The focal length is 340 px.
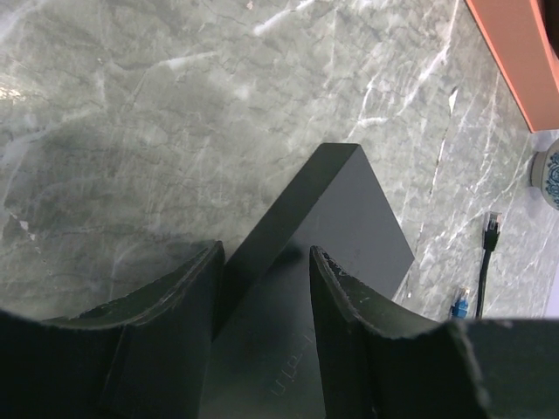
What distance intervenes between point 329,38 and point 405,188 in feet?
0.40

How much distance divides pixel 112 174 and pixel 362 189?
0.370ft

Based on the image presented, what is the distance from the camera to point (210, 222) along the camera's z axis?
14.9cm

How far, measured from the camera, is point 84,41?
10.8 centimetres

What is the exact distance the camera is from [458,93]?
279mm

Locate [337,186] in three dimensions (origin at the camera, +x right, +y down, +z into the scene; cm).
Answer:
(2.7, -1.2, 15.8)

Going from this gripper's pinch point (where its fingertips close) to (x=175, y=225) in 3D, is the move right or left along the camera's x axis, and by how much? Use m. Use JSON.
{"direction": "left", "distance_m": 0.036}

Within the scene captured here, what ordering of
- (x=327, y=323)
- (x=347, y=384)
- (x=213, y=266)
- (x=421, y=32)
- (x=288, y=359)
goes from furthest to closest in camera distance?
1. (x=421, y=32)
2. (x=288, y=359)
3. (x=213, y=266)
4. (x=327, y=323)
5. (x=347, y=384)

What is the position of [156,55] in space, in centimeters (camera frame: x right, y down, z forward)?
(-4.4, -5.7, 12.3)

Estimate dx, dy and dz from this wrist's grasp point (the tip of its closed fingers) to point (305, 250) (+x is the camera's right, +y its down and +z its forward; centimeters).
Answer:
(1.8, 0.0, 0.2)

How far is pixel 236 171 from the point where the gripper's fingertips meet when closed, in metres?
0.04

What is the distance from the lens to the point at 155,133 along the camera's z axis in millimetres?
128

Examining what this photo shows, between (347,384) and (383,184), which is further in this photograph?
(383,184)

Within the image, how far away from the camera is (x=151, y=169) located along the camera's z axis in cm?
12.9

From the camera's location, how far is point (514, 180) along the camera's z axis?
40.8 cm

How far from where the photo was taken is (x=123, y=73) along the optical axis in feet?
0.39

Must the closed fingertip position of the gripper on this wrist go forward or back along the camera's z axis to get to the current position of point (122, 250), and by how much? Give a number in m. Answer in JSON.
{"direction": "back", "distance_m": 0.022}

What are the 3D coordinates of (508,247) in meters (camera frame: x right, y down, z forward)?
(0.297, 0.046, 0.436)

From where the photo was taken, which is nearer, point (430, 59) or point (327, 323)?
point (327, 323)

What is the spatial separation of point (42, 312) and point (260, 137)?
10.8 cm

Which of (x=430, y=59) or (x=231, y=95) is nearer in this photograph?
(x=231, y=95)

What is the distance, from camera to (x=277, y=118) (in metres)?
0.16

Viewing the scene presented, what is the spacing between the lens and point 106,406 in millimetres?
58

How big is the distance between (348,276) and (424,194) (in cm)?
19.0

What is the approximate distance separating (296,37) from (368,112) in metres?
0.07

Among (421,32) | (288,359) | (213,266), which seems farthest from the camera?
(421,32)

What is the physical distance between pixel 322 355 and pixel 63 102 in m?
0.11
